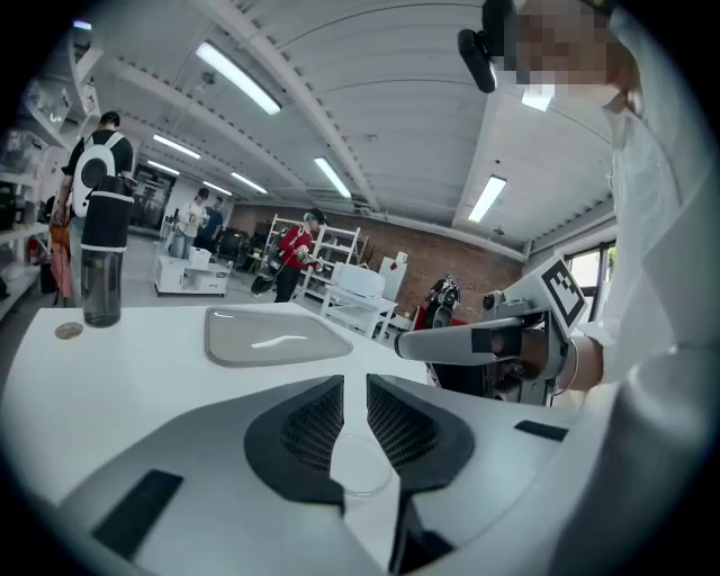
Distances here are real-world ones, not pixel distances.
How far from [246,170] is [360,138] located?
3.976 m

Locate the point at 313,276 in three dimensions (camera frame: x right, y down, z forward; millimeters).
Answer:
(-1207, -365, 4371)

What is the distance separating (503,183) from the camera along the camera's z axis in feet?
4.736

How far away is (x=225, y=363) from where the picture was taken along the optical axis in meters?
0.232

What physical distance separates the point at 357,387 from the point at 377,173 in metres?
3.540

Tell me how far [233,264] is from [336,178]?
13.892 ft

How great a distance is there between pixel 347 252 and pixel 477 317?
139.32 inches

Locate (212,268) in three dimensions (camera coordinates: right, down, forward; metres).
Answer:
(-2.168, -0.322, 2.043)

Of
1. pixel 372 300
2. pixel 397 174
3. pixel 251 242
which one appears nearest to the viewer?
pixel 372 300

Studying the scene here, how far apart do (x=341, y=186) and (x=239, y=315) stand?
335.5 cm

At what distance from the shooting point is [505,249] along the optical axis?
2.962m

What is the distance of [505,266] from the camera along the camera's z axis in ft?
10.667

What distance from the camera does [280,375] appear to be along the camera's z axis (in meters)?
0.278

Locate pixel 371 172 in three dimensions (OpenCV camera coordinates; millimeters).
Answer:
(240, -2262, 2892)

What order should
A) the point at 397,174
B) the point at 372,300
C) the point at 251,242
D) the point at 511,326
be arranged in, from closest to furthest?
1. the point at 511,326
2. the point at 372,300
3. the point at 397,174
4. the point at 251,242

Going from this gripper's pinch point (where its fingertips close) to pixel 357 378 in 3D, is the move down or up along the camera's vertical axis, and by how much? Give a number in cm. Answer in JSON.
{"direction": "down", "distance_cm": 14.3}

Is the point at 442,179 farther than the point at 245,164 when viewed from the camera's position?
No

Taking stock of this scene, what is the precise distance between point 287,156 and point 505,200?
14.022 feet

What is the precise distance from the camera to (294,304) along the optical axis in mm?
731

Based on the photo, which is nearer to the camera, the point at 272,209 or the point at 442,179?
the point at 442,179

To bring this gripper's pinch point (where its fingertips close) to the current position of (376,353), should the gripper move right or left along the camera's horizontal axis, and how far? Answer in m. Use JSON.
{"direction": "right", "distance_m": 0.046}

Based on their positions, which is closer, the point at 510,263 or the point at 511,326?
the point at 511,326

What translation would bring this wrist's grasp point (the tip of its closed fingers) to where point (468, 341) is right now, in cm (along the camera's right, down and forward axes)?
(7.8, -1.3, 0.8)

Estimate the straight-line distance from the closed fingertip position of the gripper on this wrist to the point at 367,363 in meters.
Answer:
0.354

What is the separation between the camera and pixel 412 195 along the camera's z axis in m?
3.214

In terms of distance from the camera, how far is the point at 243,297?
266.3 cm

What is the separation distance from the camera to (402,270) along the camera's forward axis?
3.551 m
